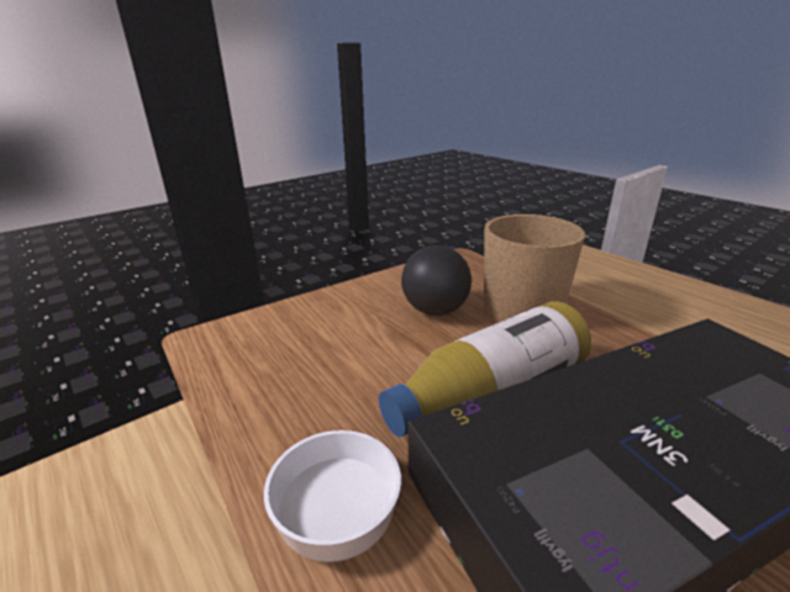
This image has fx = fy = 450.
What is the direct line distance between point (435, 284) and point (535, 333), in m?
0.109
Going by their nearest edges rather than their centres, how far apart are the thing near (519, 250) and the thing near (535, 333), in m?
0.021
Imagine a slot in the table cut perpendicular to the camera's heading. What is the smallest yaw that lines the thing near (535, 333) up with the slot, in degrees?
33
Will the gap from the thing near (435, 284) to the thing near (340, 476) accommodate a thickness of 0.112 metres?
Yes
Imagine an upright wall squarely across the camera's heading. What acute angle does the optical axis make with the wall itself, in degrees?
62
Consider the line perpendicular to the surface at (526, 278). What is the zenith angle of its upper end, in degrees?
86
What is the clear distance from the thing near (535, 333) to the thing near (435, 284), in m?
0.061
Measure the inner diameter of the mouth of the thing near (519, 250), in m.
0.078
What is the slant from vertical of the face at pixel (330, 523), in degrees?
90
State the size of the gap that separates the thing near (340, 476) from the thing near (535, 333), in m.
0.014
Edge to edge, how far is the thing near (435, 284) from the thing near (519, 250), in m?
0.012
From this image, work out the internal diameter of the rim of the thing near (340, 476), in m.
0.069
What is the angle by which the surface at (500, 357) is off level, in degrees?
36
